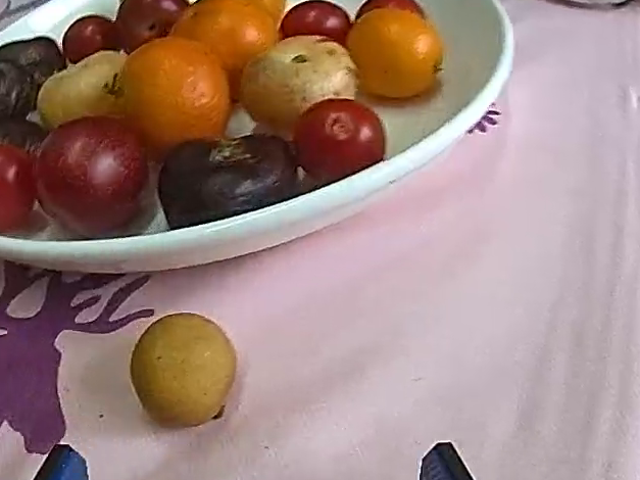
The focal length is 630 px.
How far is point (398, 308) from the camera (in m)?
0.175
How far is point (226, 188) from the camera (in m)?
0.178
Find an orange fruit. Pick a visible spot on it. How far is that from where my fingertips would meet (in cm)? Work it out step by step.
Where the fingertips would meet: pixel (261, 468), depth ≈ 12.9 cm
Orange fruit: pixel (176, 89), depth ≈ 19.7 cm
Forward = object depth − fingertip depth = 19.7 − 12.9 = 6.8 cm
Right of the fingertips ≈ -2.7 cm
Down from the fingertips ≈ -10.4 cm
Straight-line distance = √(forward² + right² + down²) = √(6.8² + (-2.7)² + (-10.4)²) = 12.7 cm
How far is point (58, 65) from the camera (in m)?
0.275
